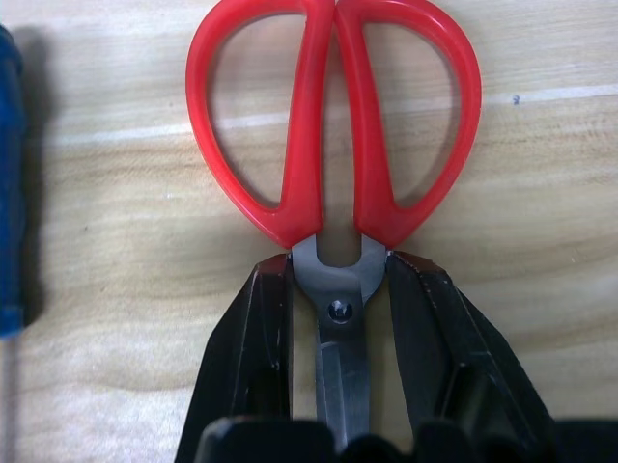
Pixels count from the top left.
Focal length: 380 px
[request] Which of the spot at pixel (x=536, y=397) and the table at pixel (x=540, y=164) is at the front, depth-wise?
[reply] The spot at pixel (x=536, y=397) is nearer the lens.
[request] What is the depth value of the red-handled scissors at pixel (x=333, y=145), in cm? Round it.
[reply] Estimated at 11 centimeters.
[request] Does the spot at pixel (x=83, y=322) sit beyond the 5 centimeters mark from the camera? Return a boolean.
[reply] True
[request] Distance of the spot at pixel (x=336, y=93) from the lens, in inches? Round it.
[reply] Around 4 inches.
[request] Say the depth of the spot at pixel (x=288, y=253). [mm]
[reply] That's 107 millimeters.
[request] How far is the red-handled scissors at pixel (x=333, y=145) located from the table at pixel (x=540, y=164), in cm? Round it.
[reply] About 6 centimeters apart.
